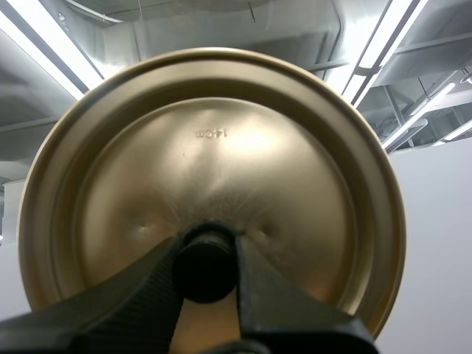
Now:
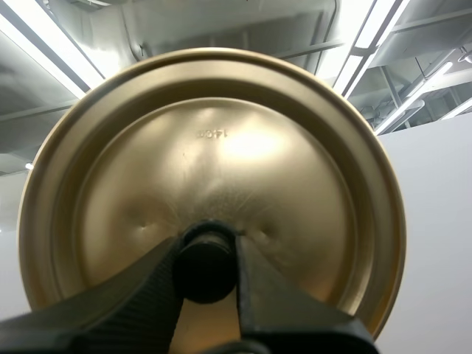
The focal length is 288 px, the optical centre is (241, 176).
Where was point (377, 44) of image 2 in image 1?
[381, 64]
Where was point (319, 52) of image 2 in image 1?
[324, 71]
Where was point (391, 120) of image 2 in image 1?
[394, 138]
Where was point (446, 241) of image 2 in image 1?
[445, 264]
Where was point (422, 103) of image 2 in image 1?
[426, 122]
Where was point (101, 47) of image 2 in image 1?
[112, 62]
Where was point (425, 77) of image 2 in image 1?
[428, 97]
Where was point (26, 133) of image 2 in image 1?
[35, 142]
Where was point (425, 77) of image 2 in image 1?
[428, 96]
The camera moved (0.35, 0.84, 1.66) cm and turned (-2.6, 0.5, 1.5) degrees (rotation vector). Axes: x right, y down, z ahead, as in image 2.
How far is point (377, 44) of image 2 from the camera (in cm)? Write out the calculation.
Same point in image 1: (381, 64)
Lens distortion: small
Without the rotation = (381, 64) rotated by (2.6, -0.5, -1.5) degrees = (377, 46)
Shift in y = 46 − 44 = 2 px, too small to triangulate
Estimated depth ≈ 211.2 cm
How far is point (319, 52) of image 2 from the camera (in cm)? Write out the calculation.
Same point in image 1: (324, 71)
Lens distortion: small
Without the rotation = (324, 71) rotated by (2.6, -0.5, -1.5) degrees = (320, 54)
Shift in y = 54 − 52 = 2 px, too small to triangulate
Estimated depth ≈ 232.5 cm
